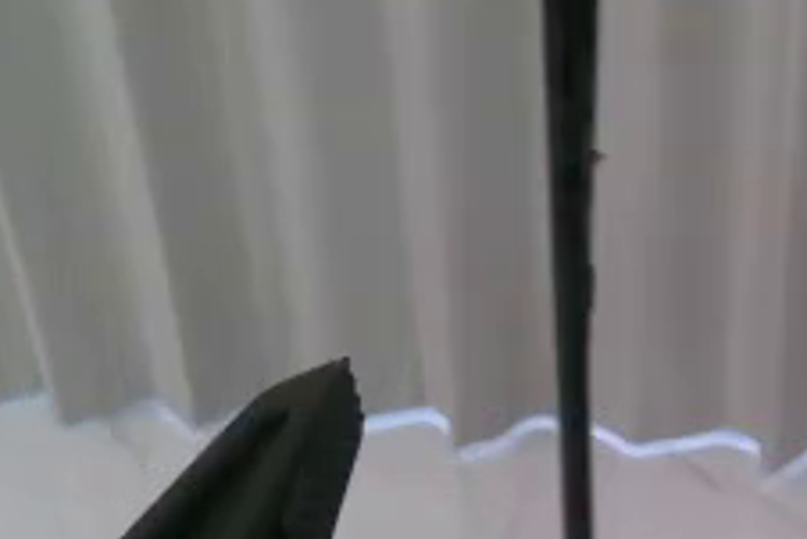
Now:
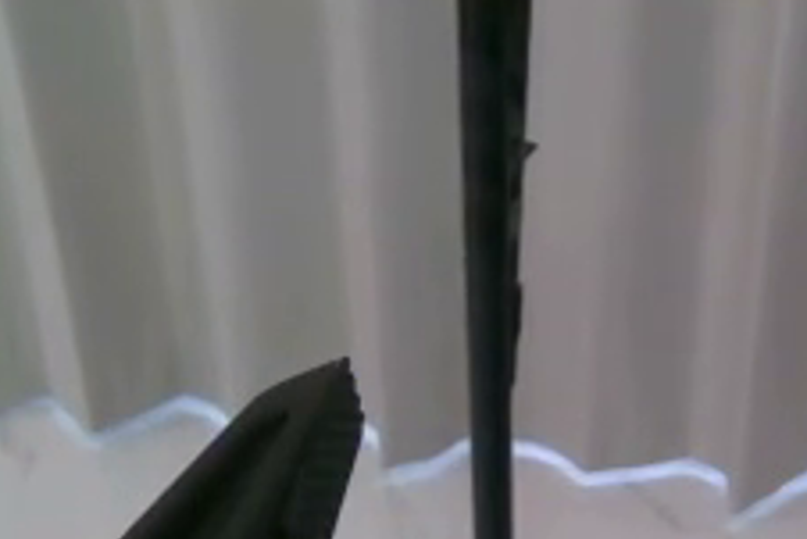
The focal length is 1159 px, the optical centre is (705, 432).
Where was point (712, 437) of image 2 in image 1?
[746, 410]
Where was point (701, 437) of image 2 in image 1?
[736, 410]
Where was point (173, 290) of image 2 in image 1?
[262, 299]
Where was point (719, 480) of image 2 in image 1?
[753, 446]
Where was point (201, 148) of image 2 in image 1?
[287, 172]
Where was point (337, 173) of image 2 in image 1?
[406, 188]
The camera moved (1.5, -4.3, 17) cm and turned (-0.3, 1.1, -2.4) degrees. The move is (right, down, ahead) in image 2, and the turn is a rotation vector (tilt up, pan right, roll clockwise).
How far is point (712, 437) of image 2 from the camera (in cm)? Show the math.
In image 1: (746, 410)
Lens distortion: small
Corrected for the turn = (746, 410) rotated by (0.3, -1.1, 2.4) degrees = (725, 405)
Parallax in y = 405 - 437 = -32 px
Pixels from centre = 405 - 432 = -27 px
Depth = (focal length * move down - pixels from centre * move ahead) / parallax = (1159 * (-4.3) - (-27) * 17) / (-32) = (-4983.7 - (-459)) / (-32) = -4524.7 / (-32) = 141.4 cm
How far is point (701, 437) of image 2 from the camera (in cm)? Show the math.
In image 1: (736, 410)
Lens distortion: small
Corrected for the turn = (736, 410) rotated by (0.3, -1.1, 2.4) degrees = (715, 405)
Parallax in y = 405 - 437 = -32 px
Pixels from centre = 405 - 432 = -27 px
Depth = (focal length * move down - pixels from centre * move ahead) / parallax = (1159 * (-4.3) - (-27) * 17) / (-32) = (-4983.7 - (-459)) / (-32) = -4524.7 / (-32) = 141.4 cm
